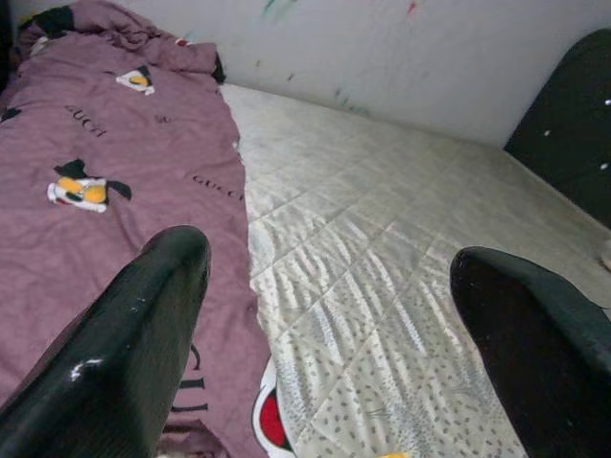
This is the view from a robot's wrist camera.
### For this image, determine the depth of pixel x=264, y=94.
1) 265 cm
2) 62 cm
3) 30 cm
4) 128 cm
4)

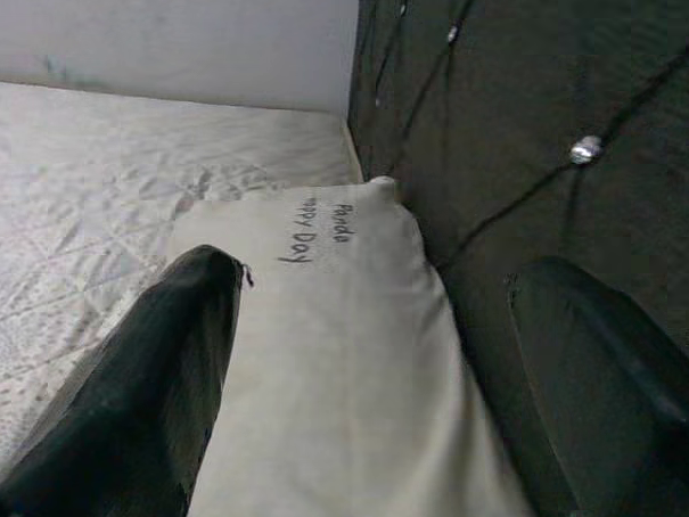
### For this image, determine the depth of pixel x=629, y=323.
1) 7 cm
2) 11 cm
1)

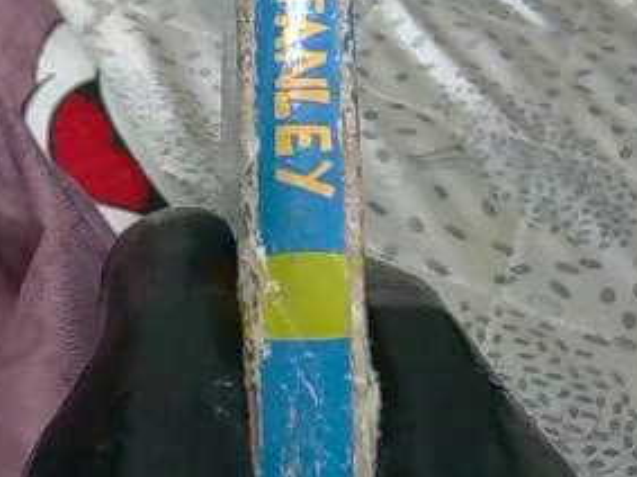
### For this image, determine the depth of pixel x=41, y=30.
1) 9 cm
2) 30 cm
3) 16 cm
2)

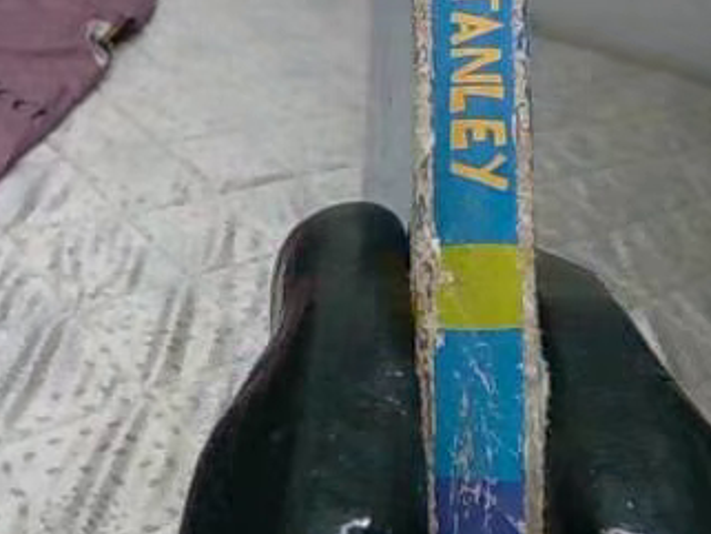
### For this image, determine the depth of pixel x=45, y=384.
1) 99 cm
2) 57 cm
2)

